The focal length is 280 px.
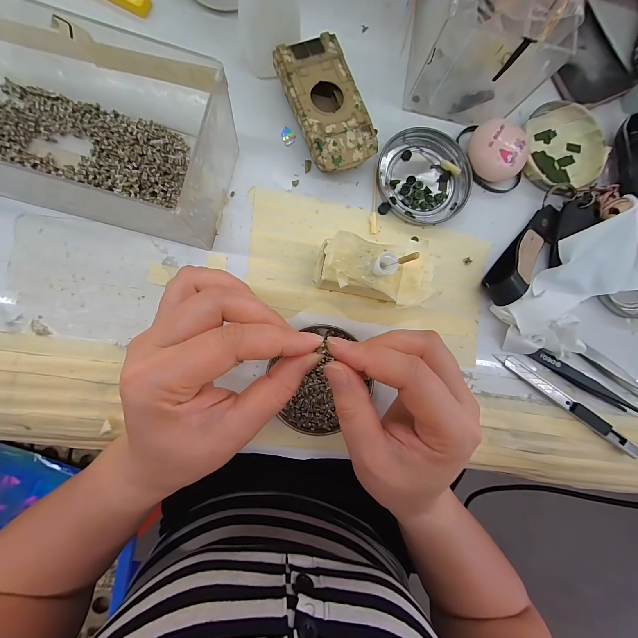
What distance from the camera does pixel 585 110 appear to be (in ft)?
0.821

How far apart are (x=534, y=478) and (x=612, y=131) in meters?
0.322

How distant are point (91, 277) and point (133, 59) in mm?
139

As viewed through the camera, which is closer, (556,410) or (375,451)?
(375,451)

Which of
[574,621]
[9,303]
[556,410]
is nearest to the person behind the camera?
[9,303]

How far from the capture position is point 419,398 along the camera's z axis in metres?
0.132

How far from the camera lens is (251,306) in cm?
13.8

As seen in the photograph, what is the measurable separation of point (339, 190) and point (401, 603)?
0.306 meters

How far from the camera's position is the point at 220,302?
0.131 meters

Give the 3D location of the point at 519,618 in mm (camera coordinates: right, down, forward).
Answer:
(169, 253, 239)

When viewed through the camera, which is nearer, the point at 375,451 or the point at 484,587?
the point at 375,451

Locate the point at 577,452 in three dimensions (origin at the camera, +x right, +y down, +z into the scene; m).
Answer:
(0.213, 0.110, 0.232)

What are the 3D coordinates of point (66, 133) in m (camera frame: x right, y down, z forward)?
(-0.184, -0.135, 0.206)

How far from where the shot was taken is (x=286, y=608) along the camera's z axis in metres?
0.173

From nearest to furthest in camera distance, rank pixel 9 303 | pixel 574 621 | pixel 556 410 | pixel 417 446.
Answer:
pixel 417 446, pixel 9 303, pixel 556 410, pixel 574 621

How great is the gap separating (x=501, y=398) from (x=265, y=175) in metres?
0.265

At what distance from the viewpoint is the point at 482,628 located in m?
0.232

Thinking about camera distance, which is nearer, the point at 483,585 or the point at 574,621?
the point at 483,585

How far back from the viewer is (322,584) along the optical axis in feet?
0.629

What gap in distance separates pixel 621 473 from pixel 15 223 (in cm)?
51.9

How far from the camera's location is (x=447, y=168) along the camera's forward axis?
0.237 m

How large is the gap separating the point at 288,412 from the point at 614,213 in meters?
0.302

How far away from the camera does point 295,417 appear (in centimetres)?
20.8
